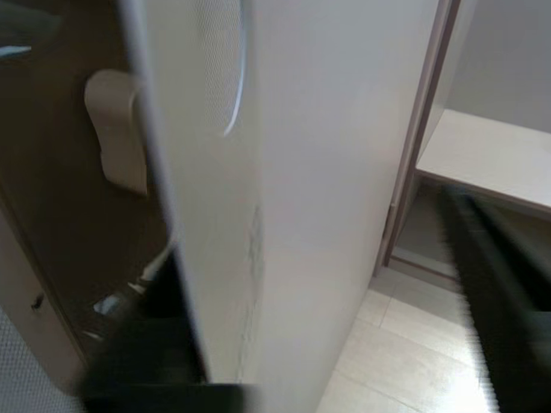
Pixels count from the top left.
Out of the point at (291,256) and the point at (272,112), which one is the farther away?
the point at (291,256)
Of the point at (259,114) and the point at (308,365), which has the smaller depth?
the point at (259,114)
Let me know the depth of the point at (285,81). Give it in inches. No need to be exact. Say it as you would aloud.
eleven inches
